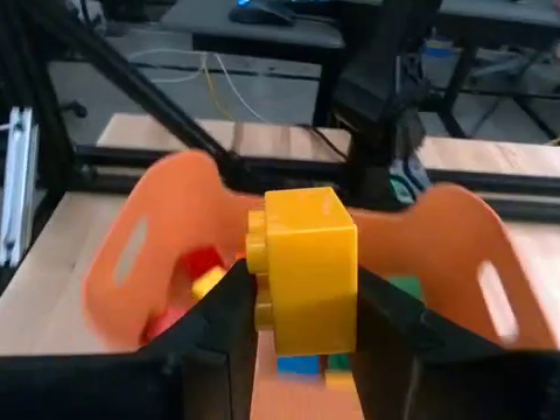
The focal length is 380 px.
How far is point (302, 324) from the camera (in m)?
0.09
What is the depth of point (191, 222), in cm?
34.3
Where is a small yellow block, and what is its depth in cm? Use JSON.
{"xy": [301, 238], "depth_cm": 8.1}
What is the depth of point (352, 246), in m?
0.08
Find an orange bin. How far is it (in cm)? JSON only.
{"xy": [431, 243], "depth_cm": 33.0}
